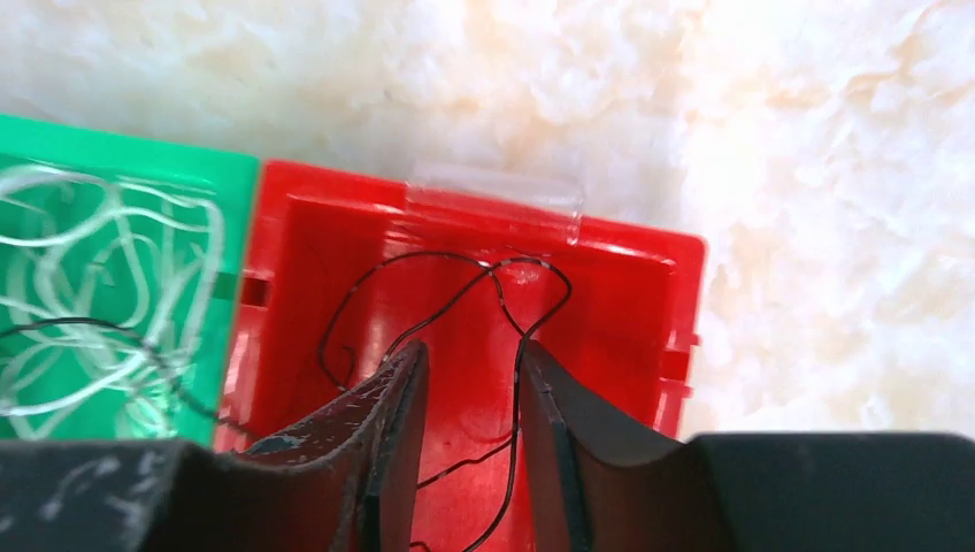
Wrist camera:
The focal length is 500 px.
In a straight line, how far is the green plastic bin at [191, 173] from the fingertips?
0.090 m
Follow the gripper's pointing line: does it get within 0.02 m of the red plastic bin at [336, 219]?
no
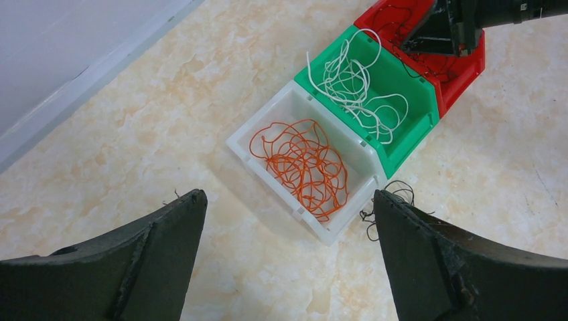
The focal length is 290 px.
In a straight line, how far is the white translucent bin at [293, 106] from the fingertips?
0.268 m
